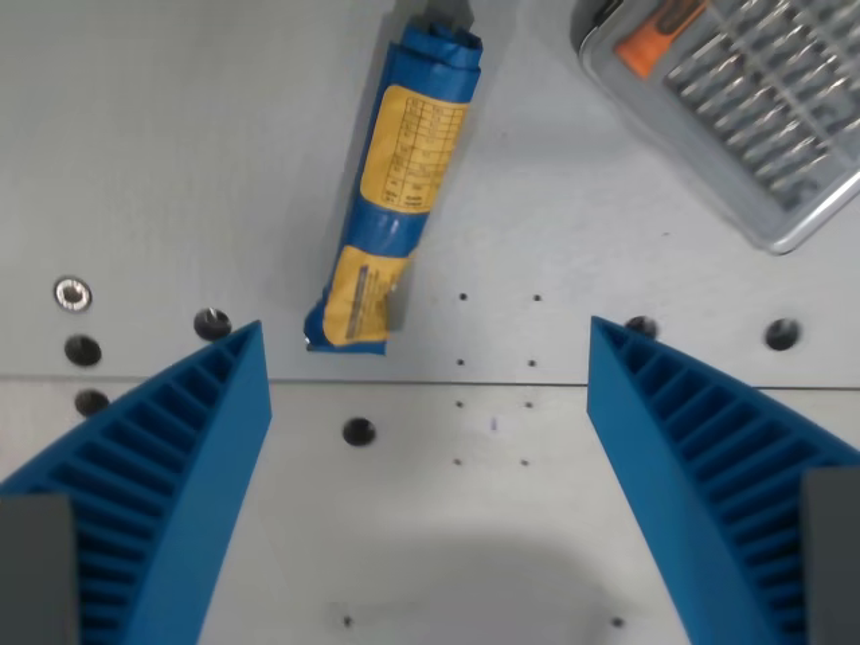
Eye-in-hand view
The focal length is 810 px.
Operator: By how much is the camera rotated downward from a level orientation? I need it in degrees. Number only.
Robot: 64
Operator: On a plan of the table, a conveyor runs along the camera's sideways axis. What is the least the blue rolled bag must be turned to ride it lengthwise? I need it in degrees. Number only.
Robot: 72
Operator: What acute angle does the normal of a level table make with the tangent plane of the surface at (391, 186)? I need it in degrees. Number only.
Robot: 76
